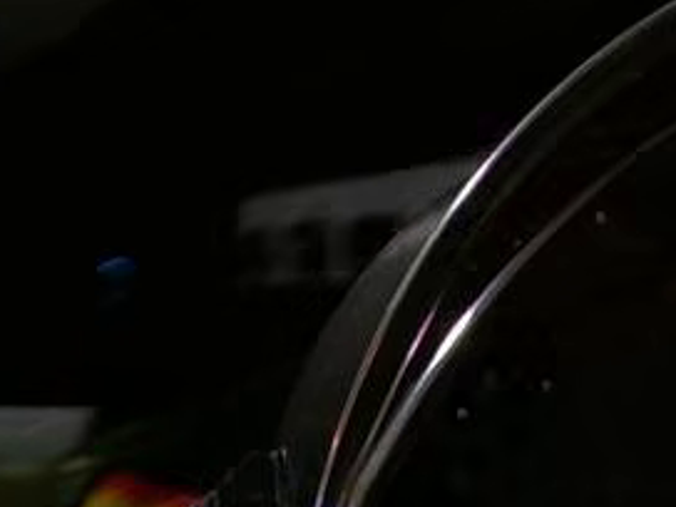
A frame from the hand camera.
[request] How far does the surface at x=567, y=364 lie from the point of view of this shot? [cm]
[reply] 14.6 cm, roughly.
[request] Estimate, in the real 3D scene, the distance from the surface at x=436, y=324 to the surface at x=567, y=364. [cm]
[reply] Roughly 6.0 cm.
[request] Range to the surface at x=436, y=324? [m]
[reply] Approximately 0.093 m.
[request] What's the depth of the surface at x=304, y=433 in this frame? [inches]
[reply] About 3.8 in from the camera.
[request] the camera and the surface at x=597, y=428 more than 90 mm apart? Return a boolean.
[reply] True
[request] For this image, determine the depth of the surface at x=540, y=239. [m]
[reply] Approximately 0.099 m.
